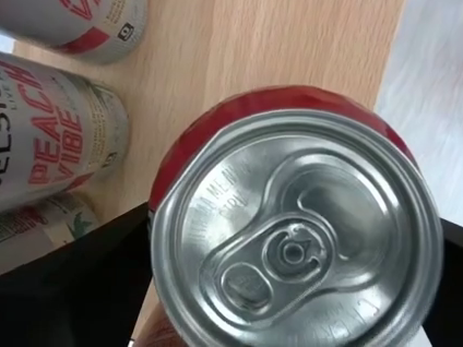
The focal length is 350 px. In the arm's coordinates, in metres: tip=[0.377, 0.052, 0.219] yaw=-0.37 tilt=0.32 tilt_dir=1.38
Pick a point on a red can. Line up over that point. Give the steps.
Red can: pixel (294, 222)
Spot straight below the gripper: (269, 215)
Error right in the image ≈ 0.004 m
Error up in the image ≈ 0.006 m
Image right, in the arm's axes = (cos(yaw), sin(yaw)) = (cos(-0.37), sin(-0.37)) = (0.932, -0.362)
Image up, in the arm's axes = (-sin(yaw), cos(yaw)) = (0.362, 0.932)
Move = error right × image right + error up × image up = 0.004 × (0.932, -0.362) + 0.006 × (0.362, 0.932) = (0.006, 0.004) m
Target = tip + move = (0.377, 0.052) + (0.006, 0.004) = (0.383, 0.056) m
Distance to move = √(0.006² + 0.004²) = 0.007 m
Already lined up (within 0.02 m)? 0.007 < 0.02, so yes
